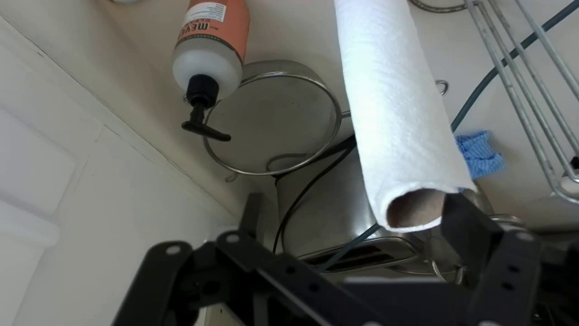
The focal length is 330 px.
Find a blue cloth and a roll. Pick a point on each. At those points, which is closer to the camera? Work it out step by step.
Blue cloth: at (480, 154), depth ≈ 53.1 cm
Roll: at (402, 113), depth ≈ 17.9 cm
Comparison: 17.9 < 53.1
Closer to the camera: roll
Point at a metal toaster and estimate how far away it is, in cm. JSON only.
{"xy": [325, 198], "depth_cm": 52.7}
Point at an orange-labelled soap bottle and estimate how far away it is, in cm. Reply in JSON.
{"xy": [212, 40], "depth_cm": 28.9}
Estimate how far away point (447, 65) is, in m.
0.43
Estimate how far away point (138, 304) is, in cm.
8.5
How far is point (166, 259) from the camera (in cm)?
10.2
